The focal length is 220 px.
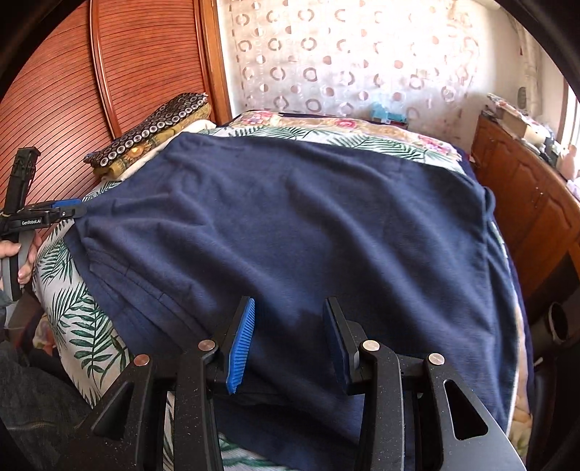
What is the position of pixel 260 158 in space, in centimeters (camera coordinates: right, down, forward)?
(-3.9, -12.4, 29.5)

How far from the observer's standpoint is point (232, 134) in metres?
0.41

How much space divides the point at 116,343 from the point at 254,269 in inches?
5.36

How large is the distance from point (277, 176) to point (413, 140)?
3.841 ft

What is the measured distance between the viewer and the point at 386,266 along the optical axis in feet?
0.50

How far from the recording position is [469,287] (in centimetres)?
13.1

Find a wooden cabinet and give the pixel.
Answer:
(526,203)

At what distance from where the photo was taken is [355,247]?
6.62 inches

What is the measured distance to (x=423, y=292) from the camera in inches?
5.26

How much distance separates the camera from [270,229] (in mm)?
195

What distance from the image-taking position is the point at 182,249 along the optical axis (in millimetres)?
176

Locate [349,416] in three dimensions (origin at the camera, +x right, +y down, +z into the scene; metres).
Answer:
(0.033, 0.090, 0.094)

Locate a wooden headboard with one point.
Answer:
(73,109)

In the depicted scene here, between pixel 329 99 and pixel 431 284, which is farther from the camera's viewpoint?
pixel 329 99

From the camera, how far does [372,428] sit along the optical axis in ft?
0.14

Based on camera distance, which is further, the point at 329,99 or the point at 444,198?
the point at 329,99

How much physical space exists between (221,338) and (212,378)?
0.068 ft

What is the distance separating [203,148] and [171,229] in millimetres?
211

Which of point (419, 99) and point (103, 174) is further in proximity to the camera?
point (419, 99)
